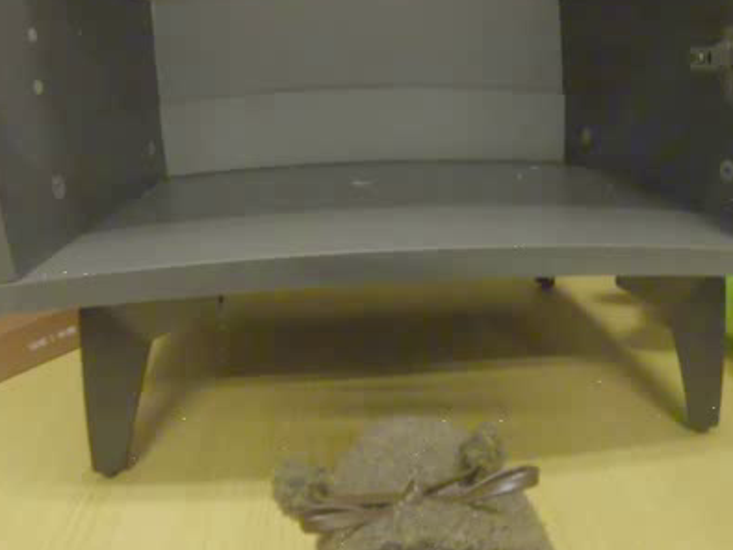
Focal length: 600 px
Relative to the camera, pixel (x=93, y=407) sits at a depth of 281 mm.
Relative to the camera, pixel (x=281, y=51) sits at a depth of 472 mm.
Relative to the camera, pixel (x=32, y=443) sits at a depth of 329 mm.
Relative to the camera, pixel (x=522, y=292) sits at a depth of 555 mm.
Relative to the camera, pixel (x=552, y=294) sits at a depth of 546 mm.
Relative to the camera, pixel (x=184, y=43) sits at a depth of 459 mm.
